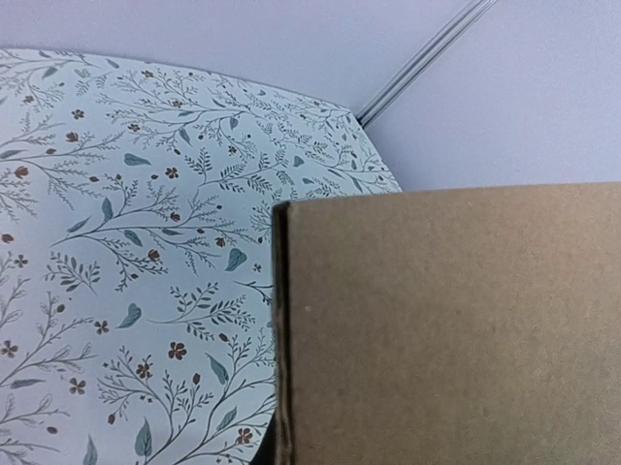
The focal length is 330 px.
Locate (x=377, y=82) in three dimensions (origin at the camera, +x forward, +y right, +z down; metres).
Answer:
(0.728, 0.168, -0.348)

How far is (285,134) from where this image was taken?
539mm

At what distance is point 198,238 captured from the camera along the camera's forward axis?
0.334 metres

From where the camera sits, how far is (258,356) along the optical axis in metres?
0.302

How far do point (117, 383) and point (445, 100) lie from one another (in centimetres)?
76.5

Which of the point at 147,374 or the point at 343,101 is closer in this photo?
the point at 147,374

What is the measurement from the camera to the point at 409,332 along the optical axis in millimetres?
50

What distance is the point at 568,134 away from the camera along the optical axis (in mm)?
476

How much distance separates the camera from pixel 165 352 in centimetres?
25.1

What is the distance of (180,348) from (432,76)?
742 millimetres

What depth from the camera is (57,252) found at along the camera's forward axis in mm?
232

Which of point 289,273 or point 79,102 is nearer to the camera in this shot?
point 289,273

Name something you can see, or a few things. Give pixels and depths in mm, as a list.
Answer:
- table (116, 242): 275 mm

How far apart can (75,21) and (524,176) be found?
806 mm

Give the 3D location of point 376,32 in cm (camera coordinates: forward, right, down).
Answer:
(58.1, 14.0, -39.7)

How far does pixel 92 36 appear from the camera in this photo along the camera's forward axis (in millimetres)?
350

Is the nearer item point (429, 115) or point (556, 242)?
point (556, 242)

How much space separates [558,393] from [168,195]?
1.185 feet
